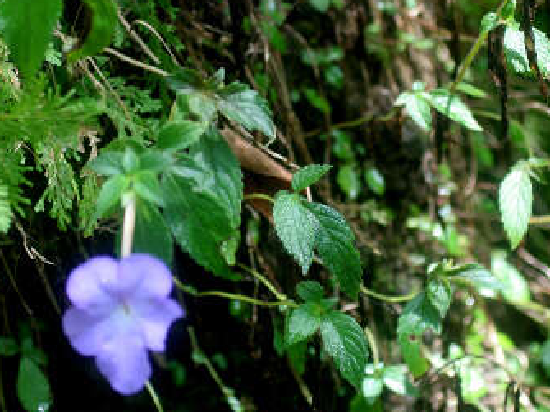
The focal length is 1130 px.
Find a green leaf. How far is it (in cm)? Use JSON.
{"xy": [206, 202], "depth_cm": 36.4}
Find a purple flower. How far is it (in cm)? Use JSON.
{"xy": [120, 315], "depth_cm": 33.8}
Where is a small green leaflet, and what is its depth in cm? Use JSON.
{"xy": [28, 9], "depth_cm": 34.3}
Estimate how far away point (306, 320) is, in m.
0.446
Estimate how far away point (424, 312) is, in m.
0.489
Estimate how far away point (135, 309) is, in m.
0.335
